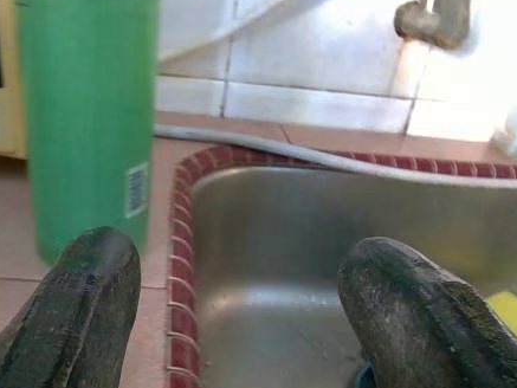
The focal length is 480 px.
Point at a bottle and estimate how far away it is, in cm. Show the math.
Pixel: (90, 110)
Edge pixels: (25, 98), (153, 98)
Apparent size = 153 - 25 = 128 px
True size: about 5.5 cm
Depth = focal length * true size / apparent size = 480 * 5.5 / 128 = 20.6 cm
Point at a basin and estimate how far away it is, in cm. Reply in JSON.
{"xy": [299, 299], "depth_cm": 46.0}
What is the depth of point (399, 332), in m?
0.081
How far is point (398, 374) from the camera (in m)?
0.081
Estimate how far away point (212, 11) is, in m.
0.422
